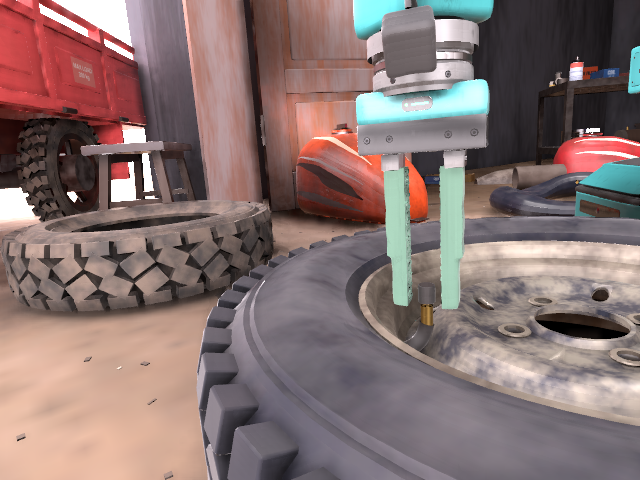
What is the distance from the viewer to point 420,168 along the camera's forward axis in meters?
2.748

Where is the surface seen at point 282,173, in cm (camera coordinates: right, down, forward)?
(-13.4, -23.8, 149.8)

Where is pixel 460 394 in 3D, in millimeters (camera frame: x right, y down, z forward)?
(56, 62, 168)

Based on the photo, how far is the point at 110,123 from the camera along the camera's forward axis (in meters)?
1.572

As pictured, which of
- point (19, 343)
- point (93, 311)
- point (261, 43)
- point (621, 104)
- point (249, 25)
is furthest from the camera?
point (621, 104)

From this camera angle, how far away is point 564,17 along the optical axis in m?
3.613

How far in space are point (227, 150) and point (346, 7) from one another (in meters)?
0.657

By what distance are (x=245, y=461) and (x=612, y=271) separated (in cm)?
41.2

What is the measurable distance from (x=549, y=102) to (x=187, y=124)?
338.6 cm

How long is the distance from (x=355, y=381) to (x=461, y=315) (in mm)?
174

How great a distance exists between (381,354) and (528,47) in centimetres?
386.7

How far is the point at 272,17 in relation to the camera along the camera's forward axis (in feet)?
4.571

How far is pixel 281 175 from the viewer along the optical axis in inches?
59.00

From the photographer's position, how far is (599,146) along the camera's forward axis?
1.659 metres

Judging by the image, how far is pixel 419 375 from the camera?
18.6 centimetres

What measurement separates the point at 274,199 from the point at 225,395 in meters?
1.338

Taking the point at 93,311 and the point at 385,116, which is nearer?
the point at 385,116

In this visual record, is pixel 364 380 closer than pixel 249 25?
Yes

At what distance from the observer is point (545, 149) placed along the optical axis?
7.415 ft

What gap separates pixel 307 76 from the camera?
1.466m

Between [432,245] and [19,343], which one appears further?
[19,343]

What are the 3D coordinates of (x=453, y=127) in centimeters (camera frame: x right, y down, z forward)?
(8.2, -6.9, 25.6)

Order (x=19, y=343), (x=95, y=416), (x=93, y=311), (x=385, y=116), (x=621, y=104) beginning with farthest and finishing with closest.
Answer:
(x=621, y=104) → (x=93, y=311) → (x=19, y=343) → (x=95, y=416) → (x=385, y=116)
